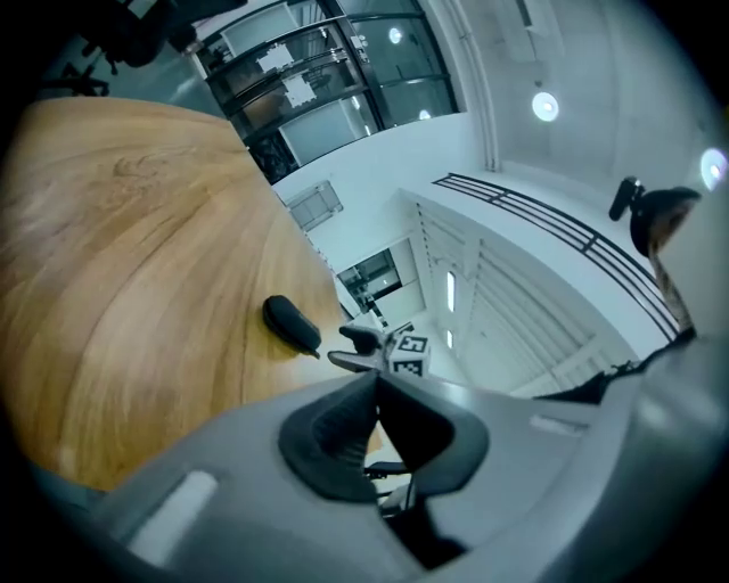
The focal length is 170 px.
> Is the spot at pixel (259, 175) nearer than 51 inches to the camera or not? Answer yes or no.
yes
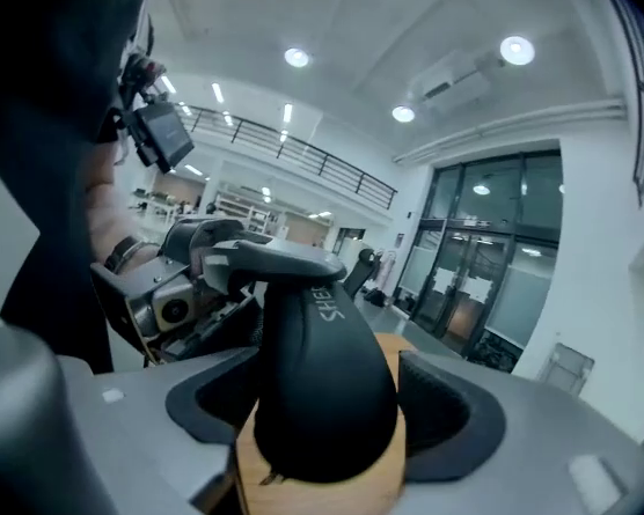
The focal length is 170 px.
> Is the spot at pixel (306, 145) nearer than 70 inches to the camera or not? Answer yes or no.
no
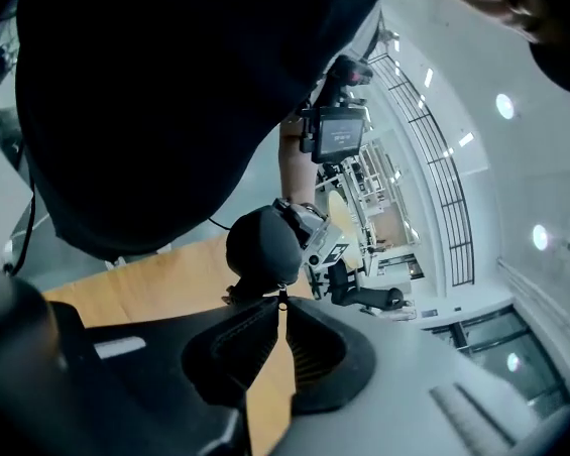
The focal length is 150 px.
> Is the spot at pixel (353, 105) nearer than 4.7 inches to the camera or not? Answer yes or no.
no
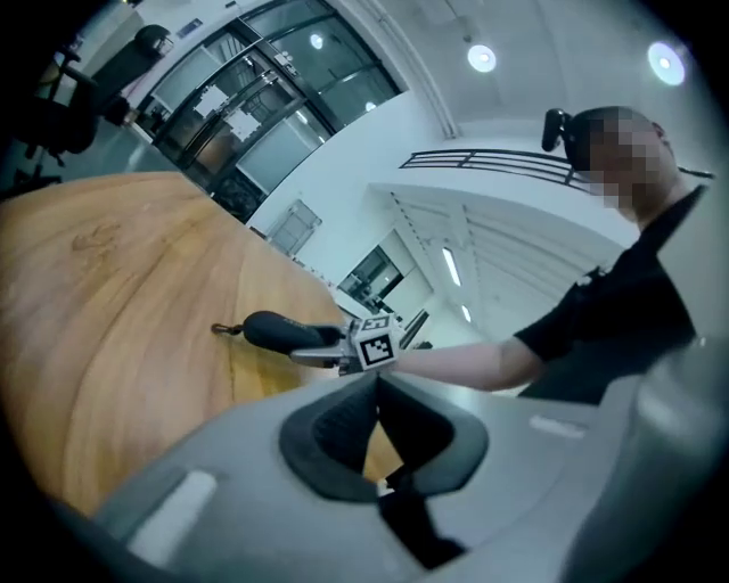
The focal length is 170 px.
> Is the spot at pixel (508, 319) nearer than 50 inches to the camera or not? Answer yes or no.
no
